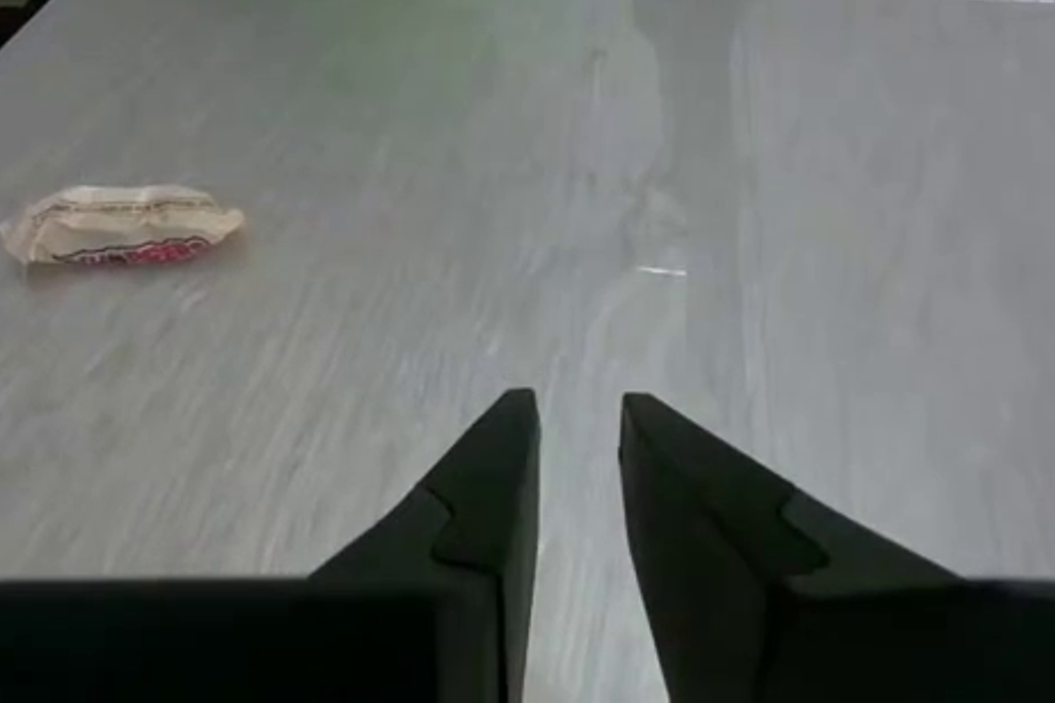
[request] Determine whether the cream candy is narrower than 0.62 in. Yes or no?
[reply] no
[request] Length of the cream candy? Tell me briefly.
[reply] About 3.2 in, I think.
